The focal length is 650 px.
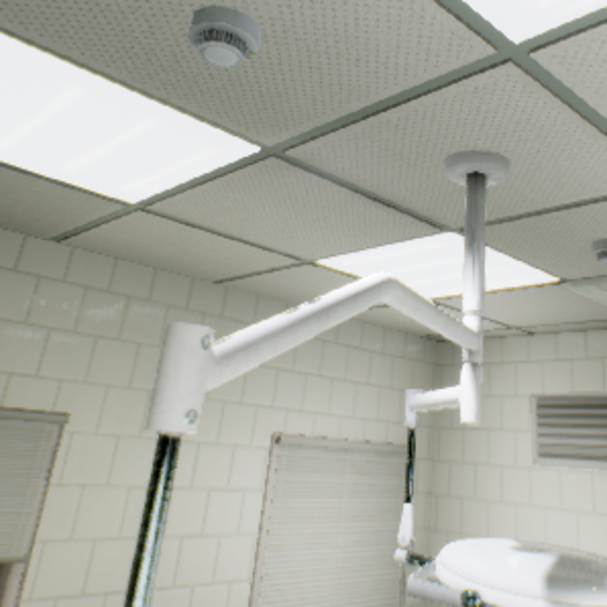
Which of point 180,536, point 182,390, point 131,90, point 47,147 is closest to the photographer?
point 182,390

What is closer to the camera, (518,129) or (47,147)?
(518,129)

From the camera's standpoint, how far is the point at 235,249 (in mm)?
3546

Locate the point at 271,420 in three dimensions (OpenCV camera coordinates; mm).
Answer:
(-170, 718, 4645)

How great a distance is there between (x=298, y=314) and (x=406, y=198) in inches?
60.5

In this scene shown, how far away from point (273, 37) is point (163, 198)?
1441 millimetres

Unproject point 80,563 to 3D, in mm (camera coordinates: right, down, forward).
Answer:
(-1081, 1245, 3865)

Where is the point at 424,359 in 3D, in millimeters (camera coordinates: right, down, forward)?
(1056, 434, 5655)

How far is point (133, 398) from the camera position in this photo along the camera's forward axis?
13.3 ft

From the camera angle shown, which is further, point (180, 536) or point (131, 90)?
point (180, 536)

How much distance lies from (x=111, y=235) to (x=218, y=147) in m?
1.44

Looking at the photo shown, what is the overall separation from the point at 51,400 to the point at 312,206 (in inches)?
74.2

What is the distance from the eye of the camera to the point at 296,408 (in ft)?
15.7

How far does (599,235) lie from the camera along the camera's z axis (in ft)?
8.78

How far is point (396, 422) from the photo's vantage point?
5.38 metres

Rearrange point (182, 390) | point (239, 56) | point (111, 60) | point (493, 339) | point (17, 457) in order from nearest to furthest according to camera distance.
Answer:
point (182, 390) < point (239, 56) < point (111, 60) < point (17, 457) < point (493, 339)

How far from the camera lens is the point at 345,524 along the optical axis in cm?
492

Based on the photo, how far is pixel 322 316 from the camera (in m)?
1.17

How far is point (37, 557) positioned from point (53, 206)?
174 cm

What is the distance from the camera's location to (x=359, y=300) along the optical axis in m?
1.29

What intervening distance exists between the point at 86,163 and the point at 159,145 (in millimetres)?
411

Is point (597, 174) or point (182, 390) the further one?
point (597, 174)

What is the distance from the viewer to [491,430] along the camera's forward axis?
520 cm
